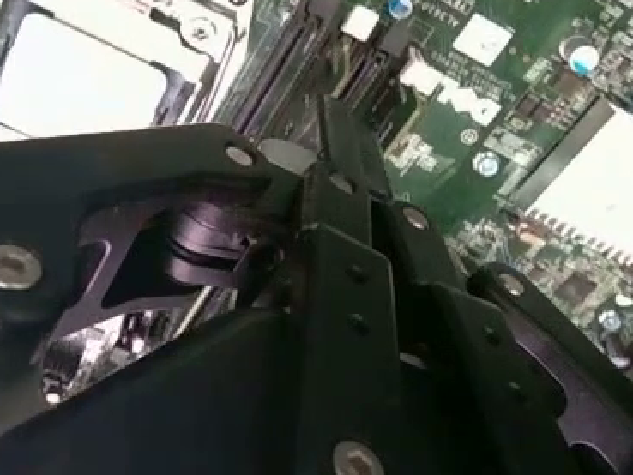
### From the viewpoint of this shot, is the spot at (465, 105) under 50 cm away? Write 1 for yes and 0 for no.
1

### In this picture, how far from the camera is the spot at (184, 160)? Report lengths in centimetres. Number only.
10.9

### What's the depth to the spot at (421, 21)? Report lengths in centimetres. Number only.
18.6

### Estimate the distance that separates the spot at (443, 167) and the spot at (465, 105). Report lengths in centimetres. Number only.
2.2

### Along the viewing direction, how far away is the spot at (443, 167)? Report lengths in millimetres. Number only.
217

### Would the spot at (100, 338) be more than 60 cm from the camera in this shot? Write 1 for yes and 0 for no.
0

